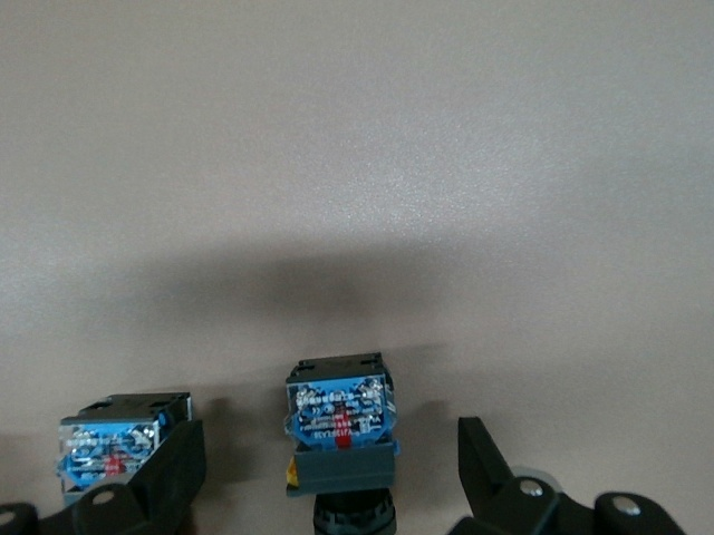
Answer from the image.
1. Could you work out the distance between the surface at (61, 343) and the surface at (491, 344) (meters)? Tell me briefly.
Roughly 0.171 m in a straight line.
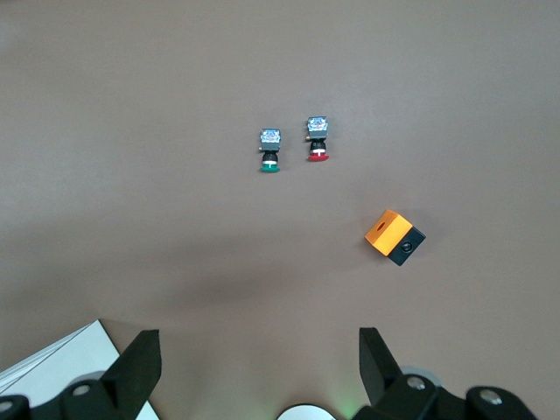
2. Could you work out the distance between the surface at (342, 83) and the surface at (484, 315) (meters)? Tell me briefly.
Roughly 0.548 m in a straight line.
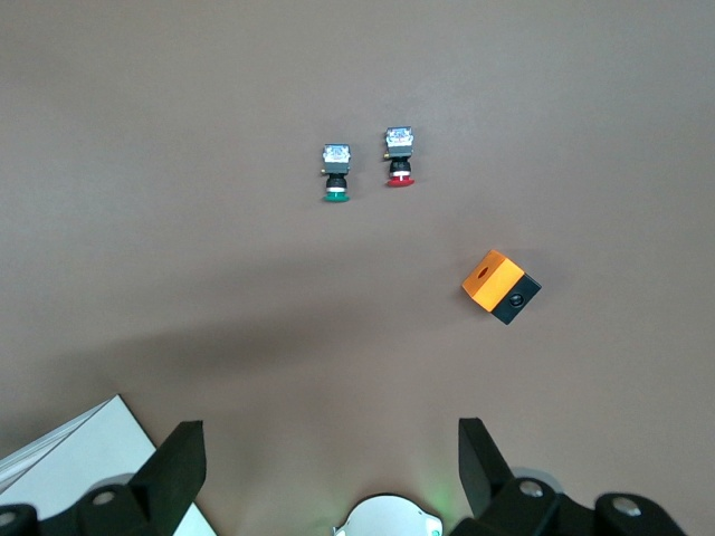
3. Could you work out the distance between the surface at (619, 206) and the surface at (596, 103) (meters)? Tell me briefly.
Roughly 0.152 m in a straight line.
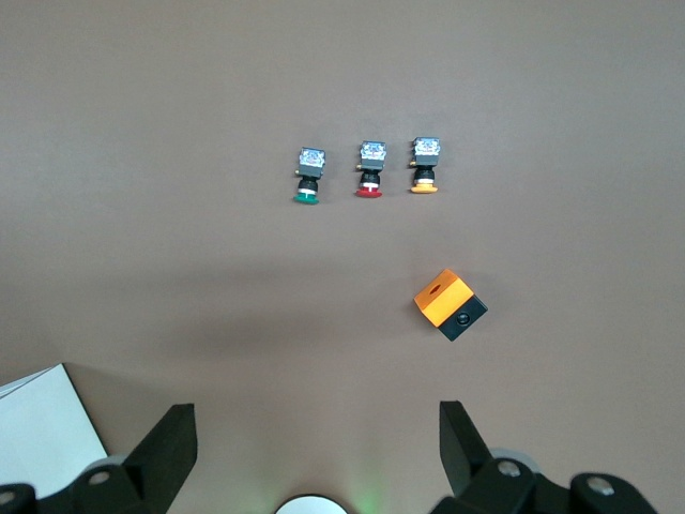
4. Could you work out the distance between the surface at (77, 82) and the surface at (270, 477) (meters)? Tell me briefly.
Roughly 0.706 m in a straight line.
